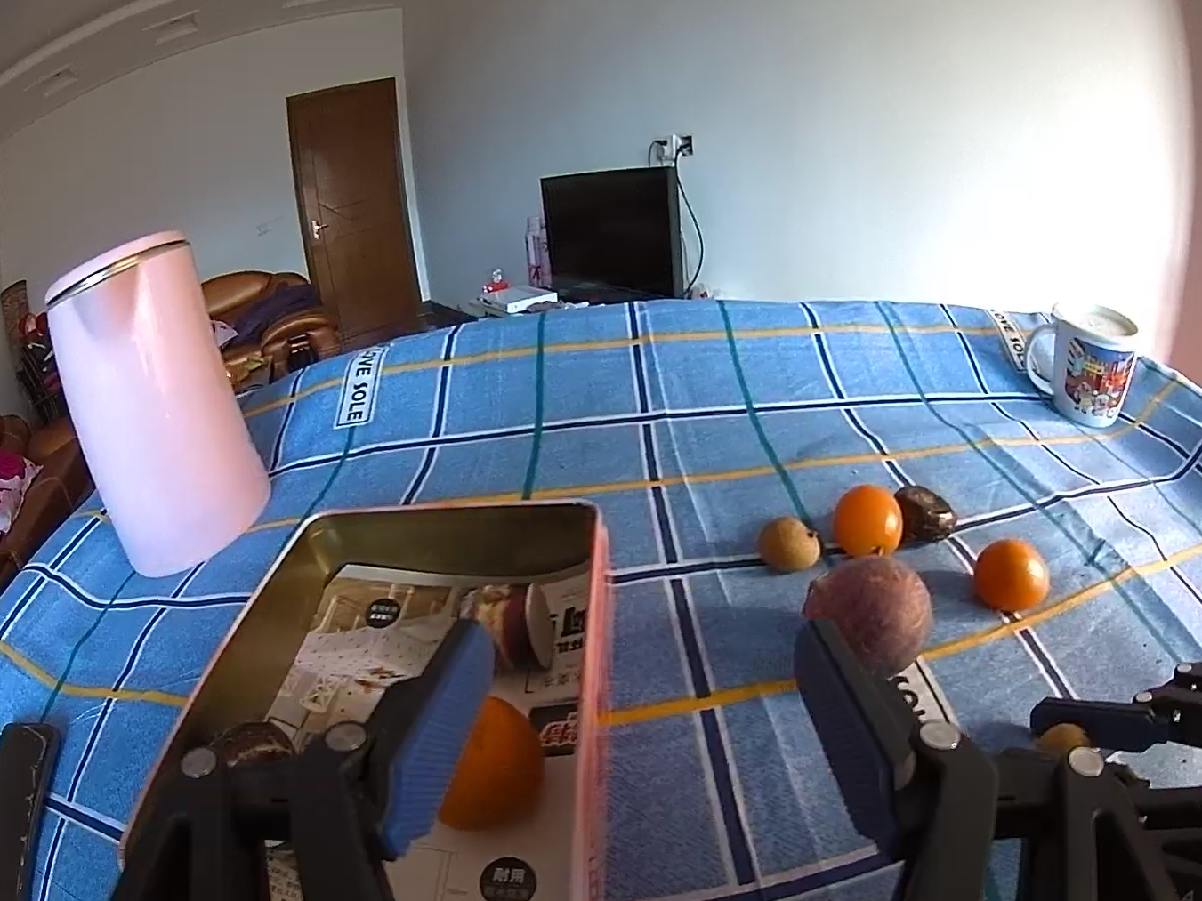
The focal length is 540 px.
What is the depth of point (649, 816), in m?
0.15
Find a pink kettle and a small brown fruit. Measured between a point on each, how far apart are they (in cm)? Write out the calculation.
Pink kettle: pixel (179, 475), depth: about 25.7 cm
Small brown fruit: pixel (787, 543), depth: about 24.5 cm
Difference across the image: about 36.7 cm
Depth difference = 25.7 - 24.5 = 1.2 cm
Distance = sqrt(difference across the image^2 + depth difference^2) = sqrt(36.7^2 + 1.2^2) = 36.7 cm
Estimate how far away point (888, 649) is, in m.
0.17
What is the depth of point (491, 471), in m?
0.35
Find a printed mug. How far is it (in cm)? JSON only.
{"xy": [1093, 354], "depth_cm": 33.7}
